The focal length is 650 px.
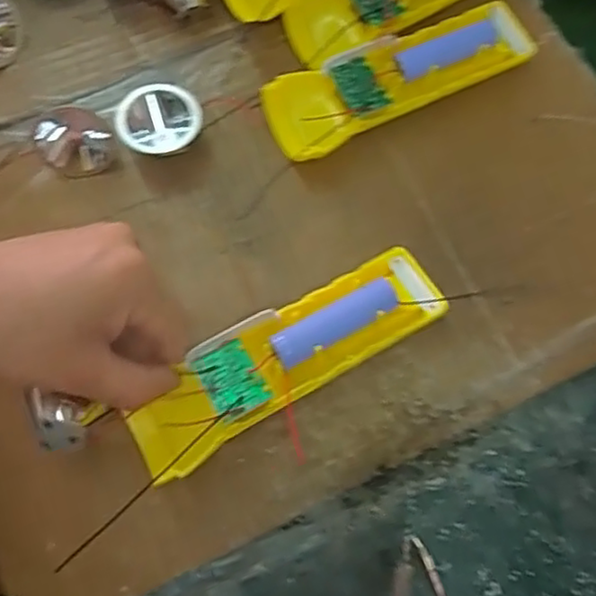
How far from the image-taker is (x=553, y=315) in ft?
1.098

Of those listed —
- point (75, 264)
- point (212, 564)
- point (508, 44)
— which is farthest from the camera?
point (508, 44)

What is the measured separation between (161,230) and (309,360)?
11.5cm

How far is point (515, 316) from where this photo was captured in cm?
33.6

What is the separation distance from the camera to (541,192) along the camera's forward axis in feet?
1.161

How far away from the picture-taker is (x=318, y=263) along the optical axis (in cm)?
35.3

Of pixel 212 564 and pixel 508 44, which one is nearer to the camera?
pixel 212 564

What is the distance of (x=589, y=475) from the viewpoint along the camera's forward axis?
12.48 inches

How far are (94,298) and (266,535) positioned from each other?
0.460ft

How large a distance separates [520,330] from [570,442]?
0.059 meters

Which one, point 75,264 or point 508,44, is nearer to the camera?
point 75,264

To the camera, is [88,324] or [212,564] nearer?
[88,324]

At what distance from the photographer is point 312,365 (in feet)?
1.016

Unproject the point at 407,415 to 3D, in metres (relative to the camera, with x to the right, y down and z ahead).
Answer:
(0.055, 0.057, 0.325)

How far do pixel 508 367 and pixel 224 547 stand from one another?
0.533 feet

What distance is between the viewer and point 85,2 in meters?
0.395

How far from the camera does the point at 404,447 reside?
32.1 cm

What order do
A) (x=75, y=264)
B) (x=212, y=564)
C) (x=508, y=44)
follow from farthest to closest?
(x=508, y=44), (x=212, y=564), (x=75, y=264)

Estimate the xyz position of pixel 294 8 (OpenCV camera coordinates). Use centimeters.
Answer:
(-0.2, -17.1, 36.7)

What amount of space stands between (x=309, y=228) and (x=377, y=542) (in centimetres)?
16.1

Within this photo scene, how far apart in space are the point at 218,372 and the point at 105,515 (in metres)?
0.085

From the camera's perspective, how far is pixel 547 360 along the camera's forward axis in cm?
32.7

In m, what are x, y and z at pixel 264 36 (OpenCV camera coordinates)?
(-0.020, -0.164, 0.393)
